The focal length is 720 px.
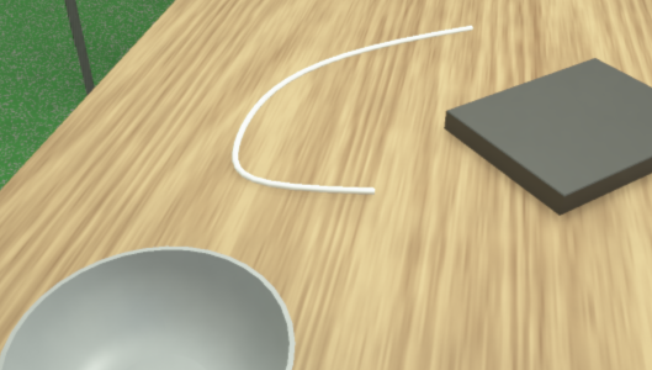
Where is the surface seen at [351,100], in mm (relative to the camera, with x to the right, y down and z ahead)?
(25, -81, 688)

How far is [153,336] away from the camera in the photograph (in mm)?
456

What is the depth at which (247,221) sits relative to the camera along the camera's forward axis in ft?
1.81

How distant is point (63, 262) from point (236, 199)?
13.8 centimetres

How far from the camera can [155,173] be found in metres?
0.60

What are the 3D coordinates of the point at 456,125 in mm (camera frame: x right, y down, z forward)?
(113, -52, 631)

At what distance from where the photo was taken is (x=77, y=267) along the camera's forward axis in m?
0.51

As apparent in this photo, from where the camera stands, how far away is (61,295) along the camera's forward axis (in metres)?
0.43

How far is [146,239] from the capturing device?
0.54 m

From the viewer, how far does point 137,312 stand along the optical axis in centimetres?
45.8

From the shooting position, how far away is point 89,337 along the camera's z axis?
0.44 m

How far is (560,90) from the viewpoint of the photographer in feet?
2.17

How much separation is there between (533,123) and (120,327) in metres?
0.38

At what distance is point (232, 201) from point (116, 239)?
0.307ft

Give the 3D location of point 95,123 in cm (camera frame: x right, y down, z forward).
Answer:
(-21.3, -5.6, 65.7)
